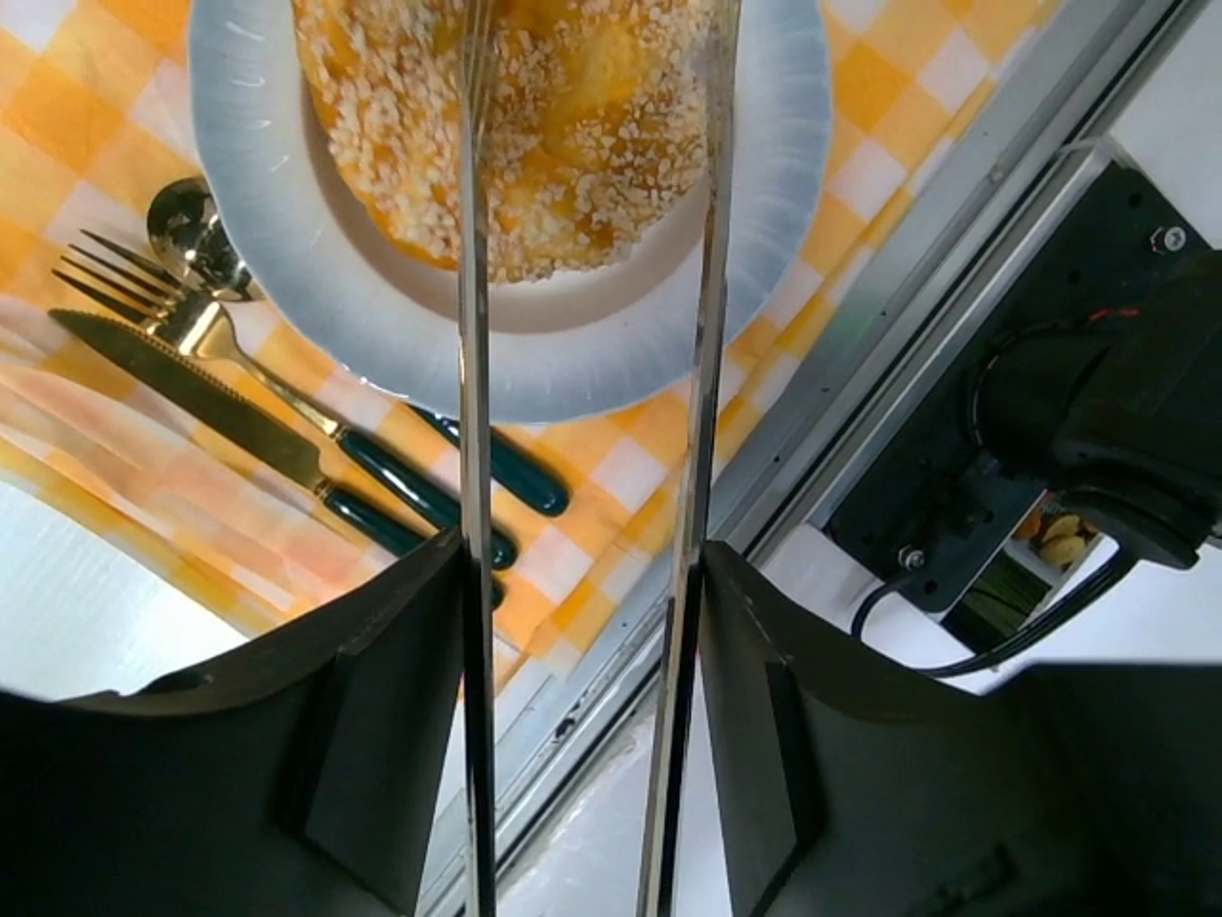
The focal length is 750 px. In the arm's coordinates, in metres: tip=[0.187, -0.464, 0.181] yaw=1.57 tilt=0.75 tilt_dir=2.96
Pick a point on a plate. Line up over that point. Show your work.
Plate: at (592, 342)
Spot straight below the gripper: (537, 449)
Offset right in the image ≈ 0.019 m
Offset up in the image ≈ 0.042 m
Image right, in the arm's axes = (cos(yaw), sin(yaw)) = (cos(1.57), sin(1.57)) = (0.001, 1.000)
Image up, in the arm's axes = (-sin(yaw), cos(yaw)) = (-1.000, 0.001)
Move = offset right × image right + offset up × image up = 0.019 × (0.001, 1.000) + 0.042 × (-1.000, 0.001) = (-0.042, 0.019) m
New position = tip + move = (0.187, -0.464) + (-0.042, 0.019) = (0.145, -0.445) m
Distance to move = √((-0.042)² + 0.019²) = 0.046 m
Lined up to begin with (within 0.02 m)? 0.046 ≥ 0.02, so no
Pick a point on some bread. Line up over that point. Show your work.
Bread: at (596, 119)
Spot straight below the gripper: (537, 449)
Offset right in the image ≈ 0.013 m
Offset up in the image ≈ 0.102 m
Image right, in the arm's axes = (cos(yaw), sin(yaw)) = (cos(1.57), sin(1.57)) = (0.001, 1.000)
Image up, in the arm's axes = (-sin(yaw), cos(yaw)) = (-1.000, 0.001)
Move = offset right × image right + offset up × image up = 0.013 × (0.001, 1.000) + 0.102 × (-1.000, 0.001) = (-0.102, 0.013) m
New position = tip + move = (0.187, -0.464) + (-0.102, 0.013) = (0.085, -0.451) m
Distance to move = √((-0.102)² + 0.013²) = 0.103 m
Lined up to begin with (within 0.02 m)? 0.103 ≥ 0.02, so no
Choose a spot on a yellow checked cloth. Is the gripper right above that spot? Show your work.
Yellow checked cloth: at (96, 100)
Spot straight below the gripper: (537, 449)
Offset right in the image ≈ -0.145 m
Offset up in the image ≈ 0.121 m
Image right, in the arm's axes = (cos(yaw), sin(yaw)) = (cos(1.57), sin(1.57)) = (0.001, 1.000)
Image up, in the arm's axes = (-sin(yaw), cos(yaw)) = (-1.000, 0.001)
Move = offset right × image right + offset up × image up = -0.145 × (0.001, 1.000) + 0.121 × (-1.000, 0.001) = (-0.121, -0.145) m
New position = tip + move = (0.187, -0.464) + (-0.121, -0.145) = (0.066, -0.609) m
Distance to move = √((-0.121)² + (-0.145)²) = 0.189 m
Lined up (within 0.02 m)? 0.189 ≥ 0.02, so no
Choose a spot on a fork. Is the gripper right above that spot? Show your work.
Fork: at (180, 316)
Spot straight below the gripper: (537, 449)
Offset right in the image ≈ -0.130 m
Offset up in the image ≈ 0.052 m
Image right, in the arm's axes = (cos(yaw), sin(yaw)) = (cos(1.57), sin(1.57)) = (0.001, 1.000)
Image up, in the arm's axes = (-sin(yaw), cos(yaw)) = (-1.000, 0.001)
Move = offset right × image right + offset up × image up = -0.130 × (0.001, 1.000) + 0.052 × (-1.000, 0.001) = (-0.052, -0.130) m
New position = tip + move = (0.187, -0.464) + (-0.052, -0.130) = (0.135, -0.594) m
Distance to move = √((-0.052)² + (-0.130)²) = 0.140 m
Lined up (within 0.02 m)? 0.140 ≥ 0.02, so no
